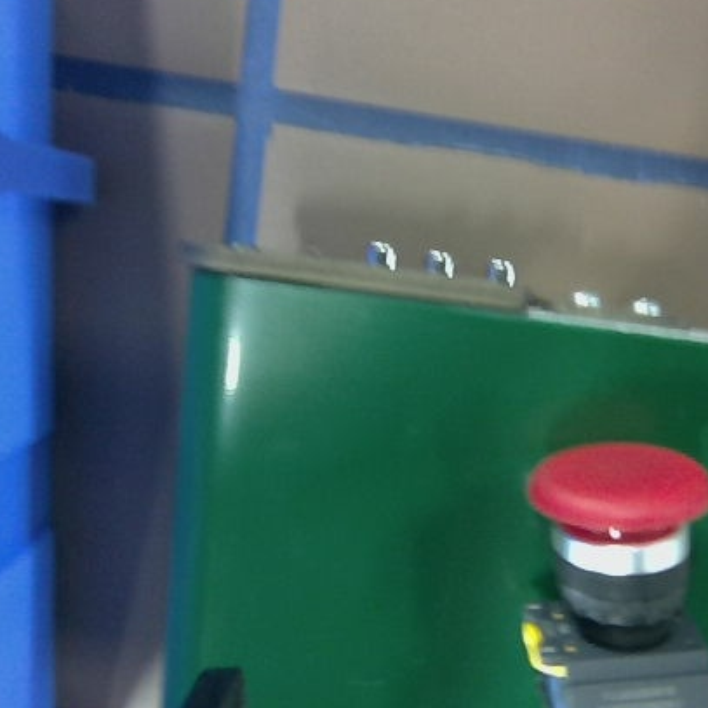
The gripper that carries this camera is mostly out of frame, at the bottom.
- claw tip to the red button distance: 0.06m
